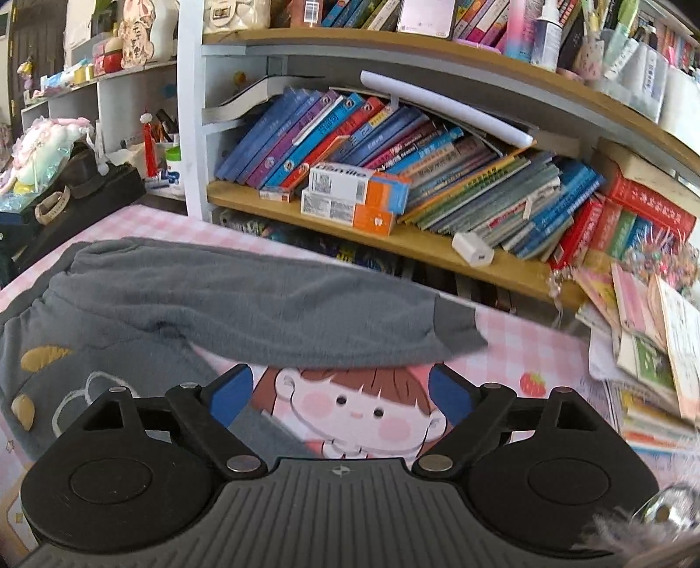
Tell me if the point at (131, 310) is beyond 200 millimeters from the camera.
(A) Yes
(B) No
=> A
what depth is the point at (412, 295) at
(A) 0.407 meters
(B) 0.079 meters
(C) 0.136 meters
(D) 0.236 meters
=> A
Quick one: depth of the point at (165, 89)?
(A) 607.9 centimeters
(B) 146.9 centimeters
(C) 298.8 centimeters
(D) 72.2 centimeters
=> D
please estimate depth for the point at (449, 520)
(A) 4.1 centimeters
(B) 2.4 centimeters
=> A
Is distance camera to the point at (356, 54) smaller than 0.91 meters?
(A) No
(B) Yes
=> B
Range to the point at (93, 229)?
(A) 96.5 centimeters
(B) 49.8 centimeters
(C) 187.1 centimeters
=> B
